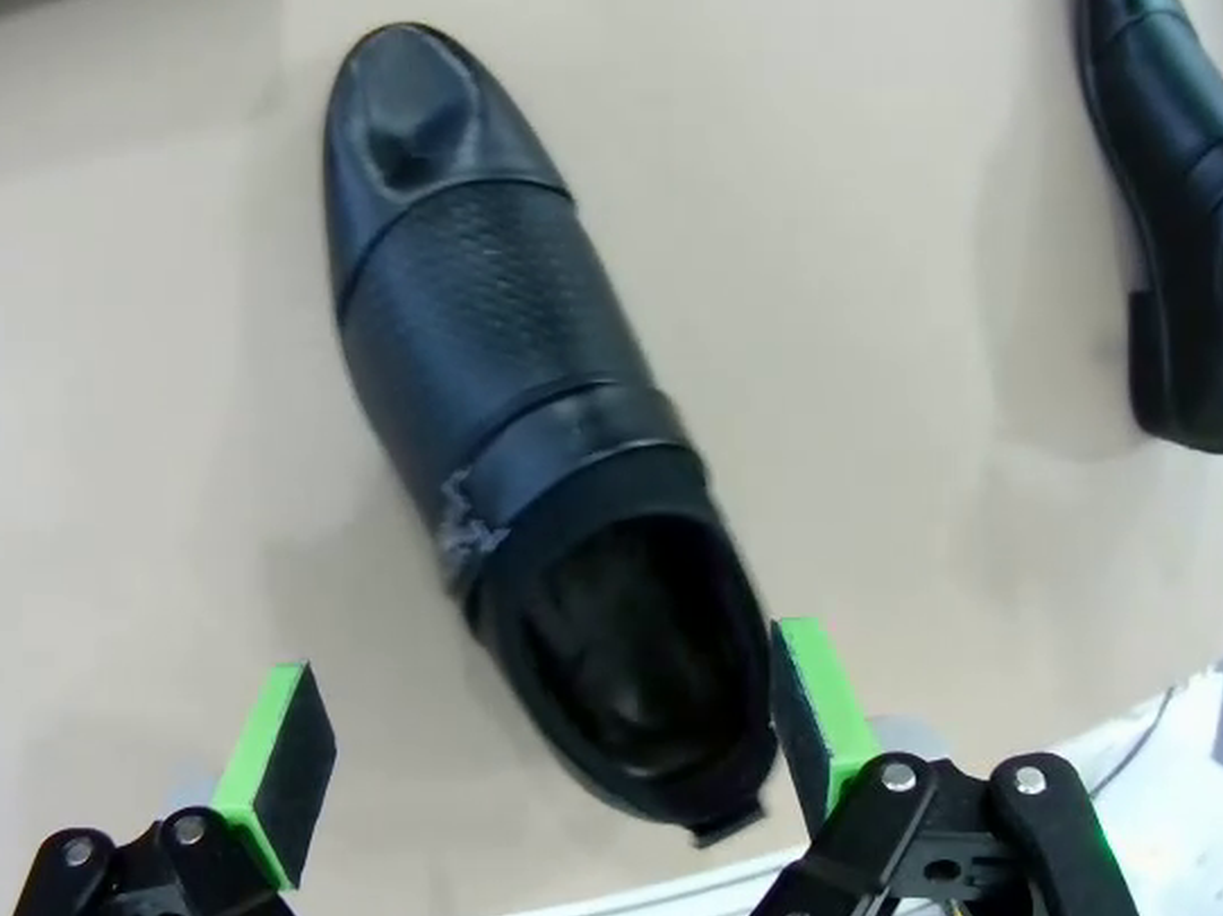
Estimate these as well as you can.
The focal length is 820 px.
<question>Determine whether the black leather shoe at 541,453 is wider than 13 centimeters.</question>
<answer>Nope</answer>
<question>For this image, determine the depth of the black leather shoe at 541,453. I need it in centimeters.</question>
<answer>21.4 centimeters</answer>
